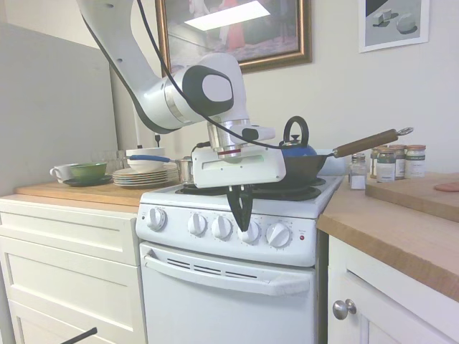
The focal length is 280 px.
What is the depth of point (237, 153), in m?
0.550
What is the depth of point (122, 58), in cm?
48.0
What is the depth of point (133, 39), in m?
0.492
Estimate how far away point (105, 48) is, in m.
0.469
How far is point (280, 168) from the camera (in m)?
0.523
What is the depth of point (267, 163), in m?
0.527
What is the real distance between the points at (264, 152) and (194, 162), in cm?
16.3
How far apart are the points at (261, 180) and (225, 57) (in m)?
0.238
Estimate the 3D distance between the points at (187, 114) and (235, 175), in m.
0.161
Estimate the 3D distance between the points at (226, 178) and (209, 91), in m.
0.185
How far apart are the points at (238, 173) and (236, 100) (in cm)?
14.0
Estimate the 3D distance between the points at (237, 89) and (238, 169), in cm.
15.2
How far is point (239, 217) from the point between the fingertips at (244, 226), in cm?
2.5
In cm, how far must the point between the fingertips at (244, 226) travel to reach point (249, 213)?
3.0
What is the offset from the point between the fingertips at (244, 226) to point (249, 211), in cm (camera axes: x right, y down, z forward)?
0.8, -3.4, -0.8
